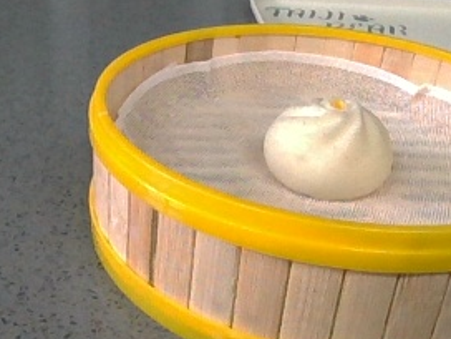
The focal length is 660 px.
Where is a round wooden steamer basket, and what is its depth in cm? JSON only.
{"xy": [292, 294], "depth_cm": 22.2}
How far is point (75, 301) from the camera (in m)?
0.272
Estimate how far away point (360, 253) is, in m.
0.208
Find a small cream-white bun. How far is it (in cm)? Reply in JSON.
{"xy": [329, 150], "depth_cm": 28.2}
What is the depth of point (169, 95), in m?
0.357
